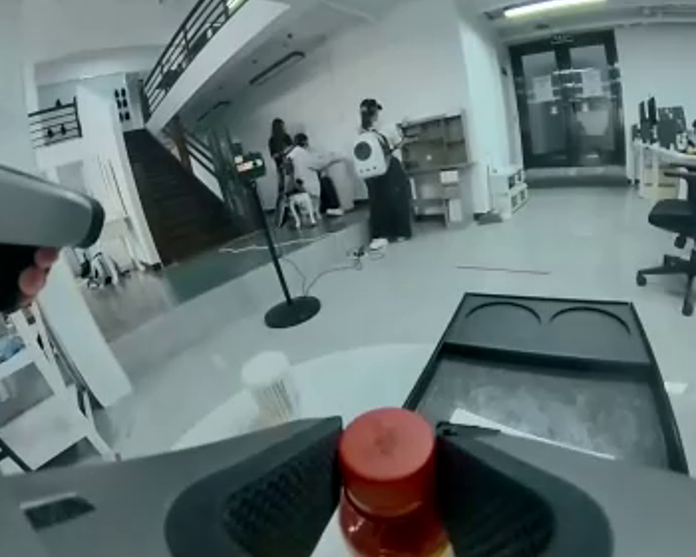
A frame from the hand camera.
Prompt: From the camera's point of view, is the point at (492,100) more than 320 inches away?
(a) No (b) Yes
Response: a

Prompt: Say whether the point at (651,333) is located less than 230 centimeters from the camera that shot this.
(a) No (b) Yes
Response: b

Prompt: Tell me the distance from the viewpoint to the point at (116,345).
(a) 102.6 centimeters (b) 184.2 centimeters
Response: b

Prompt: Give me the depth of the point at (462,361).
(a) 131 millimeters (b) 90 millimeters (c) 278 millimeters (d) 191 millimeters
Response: c

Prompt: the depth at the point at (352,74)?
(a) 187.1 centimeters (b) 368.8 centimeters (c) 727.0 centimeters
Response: b

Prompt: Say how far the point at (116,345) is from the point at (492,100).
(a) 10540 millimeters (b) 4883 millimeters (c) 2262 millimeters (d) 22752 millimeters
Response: b

